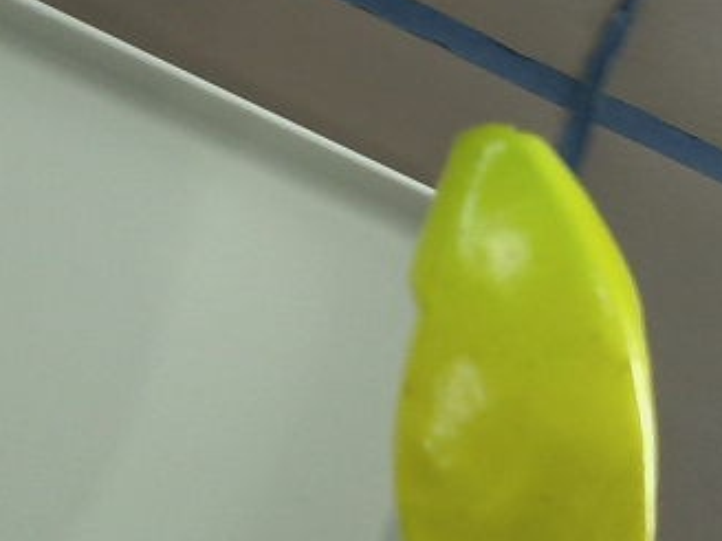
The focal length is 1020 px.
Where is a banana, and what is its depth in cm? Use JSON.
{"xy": [527, 427], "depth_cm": 14.2}
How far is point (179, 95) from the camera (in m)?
0.277
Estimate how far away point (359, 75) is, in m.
0.298
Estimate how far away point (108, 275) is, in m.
0.271
